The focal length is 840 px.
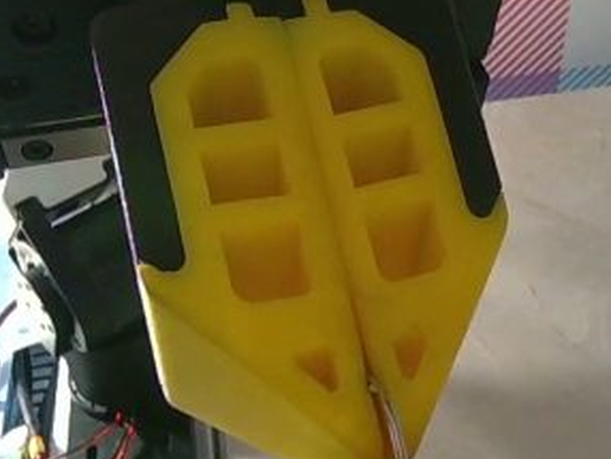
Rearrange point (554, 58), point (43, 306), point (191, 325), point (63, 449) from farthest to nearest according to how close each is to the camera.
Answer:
point (554, 58) → point (63, 449) → point (43, 306) → point (191, 325)

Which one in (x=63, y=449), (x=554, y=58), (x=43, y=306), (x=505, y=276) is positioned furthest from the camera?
(x=554, y=58)

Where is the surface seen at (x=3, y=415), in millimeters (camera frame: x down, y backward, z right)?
(110, -511, -178)

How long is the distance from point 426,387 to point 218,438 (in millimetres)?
397

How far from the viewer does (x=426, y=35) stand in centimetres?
12.3

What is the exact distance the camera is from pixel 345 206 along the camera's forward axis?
0.370 ft

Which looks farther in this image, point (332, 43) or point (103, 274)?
point (103, 274)

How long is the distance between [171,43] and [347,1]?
2.6 cm

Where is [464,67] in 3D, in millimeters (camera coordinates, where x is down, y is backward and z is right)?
(-24, -122, 23)

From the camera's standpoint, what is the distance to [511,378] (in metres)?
0.499

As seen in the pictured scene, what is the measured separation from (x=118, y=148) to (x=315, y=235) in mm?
28

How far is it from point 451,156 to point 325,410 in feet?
0.129

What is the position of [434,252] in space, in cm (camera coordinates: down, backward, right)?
(0.3, -11.5, 1.8)

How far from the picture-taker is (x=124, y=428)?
0.477 metres

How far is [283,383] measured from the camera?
10.5 centimetres

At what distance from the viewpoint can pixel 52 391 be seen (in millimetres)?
522

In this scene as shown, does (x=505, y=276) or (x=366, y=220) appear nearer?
(x=366, y=220)

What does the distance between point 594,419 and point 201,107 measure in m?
0.418

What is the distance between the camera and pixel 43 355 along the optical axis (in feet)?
1.795

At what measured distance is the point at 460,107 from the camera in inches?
4.72

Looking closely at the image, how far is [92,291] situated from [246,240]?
1.037ft

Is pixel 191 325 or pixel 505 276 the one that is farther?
pixel 505 276

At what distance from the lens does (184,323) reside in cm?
10.6
